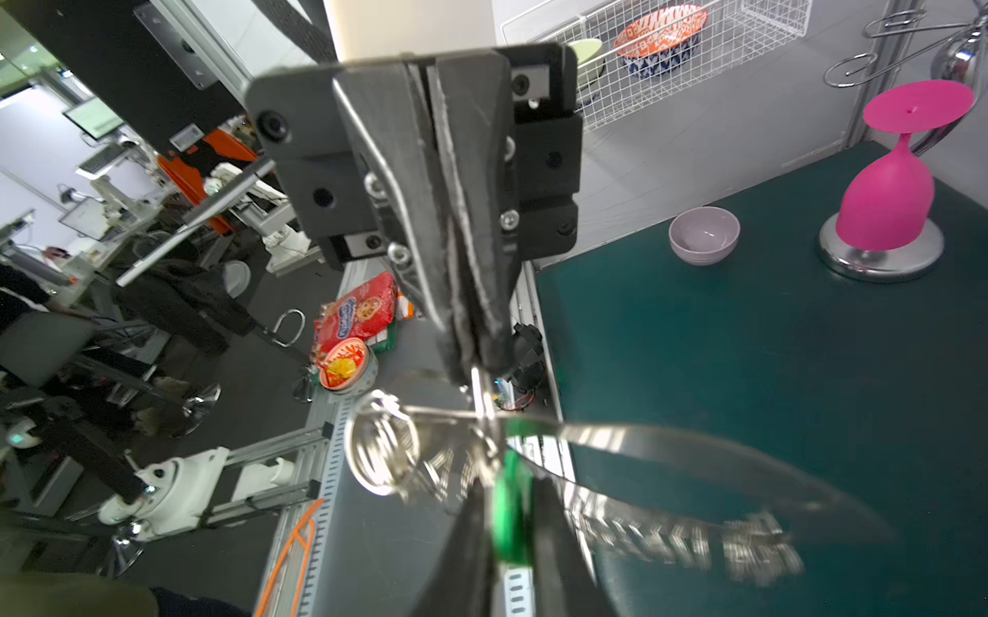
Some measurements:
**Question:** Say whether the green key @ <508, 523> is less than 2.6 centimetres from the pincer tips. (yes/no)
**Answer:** yes

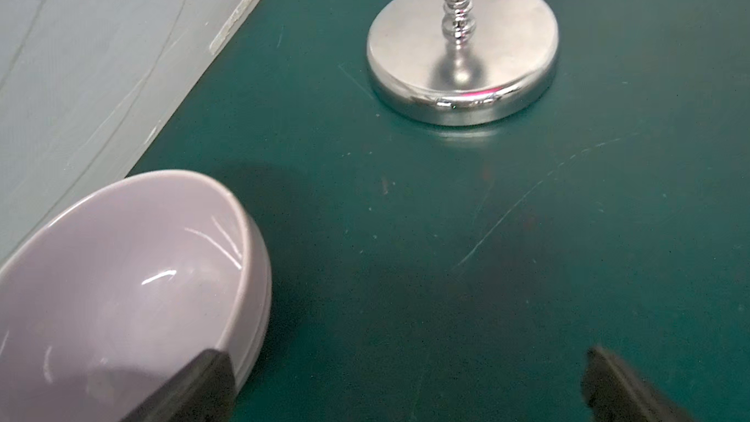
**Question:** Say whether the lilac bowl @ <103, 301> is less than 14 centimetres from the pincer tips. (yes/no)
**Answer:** no

